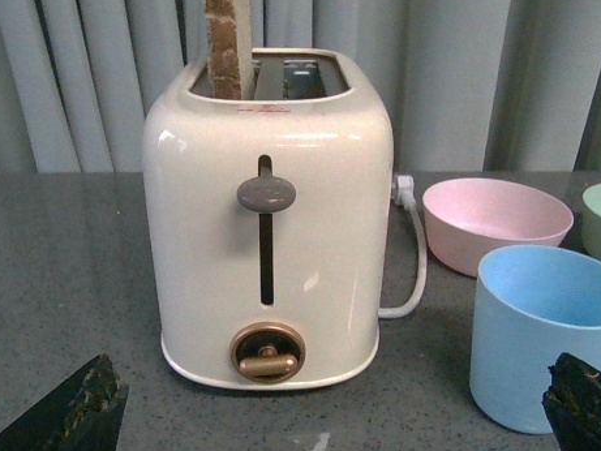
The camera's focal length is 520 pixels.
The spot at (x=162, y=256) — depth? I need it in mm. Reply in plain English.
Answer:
Seen from the camera, the spot at (x=162, y=256) lies at a depth of 257 mm.
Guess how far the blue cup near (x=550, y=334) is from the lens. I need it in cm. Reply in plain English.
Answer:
The blue cup near (x=550, y=334) is at a depth of 23.9 cm.
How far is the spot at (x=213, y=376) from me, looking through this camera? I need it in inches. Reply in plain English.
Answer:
The spot at (x=213, y=376) lies at roughly 10.9 in from the camera.
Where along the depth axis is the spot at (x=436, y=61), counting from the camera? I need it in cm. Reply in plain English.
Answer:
The spot at (x=436, y=61) is at a depth of 57.9 cm.
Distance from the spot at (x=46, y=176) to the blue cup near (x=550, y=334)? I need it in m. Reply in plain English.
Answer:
The 3D distance between the blue cup near (x=550, y=334) and the spot at (x=46, y=176) comes to 0.558 m.
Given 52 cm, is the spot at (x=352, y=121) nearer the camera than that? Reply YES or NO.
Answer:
YES
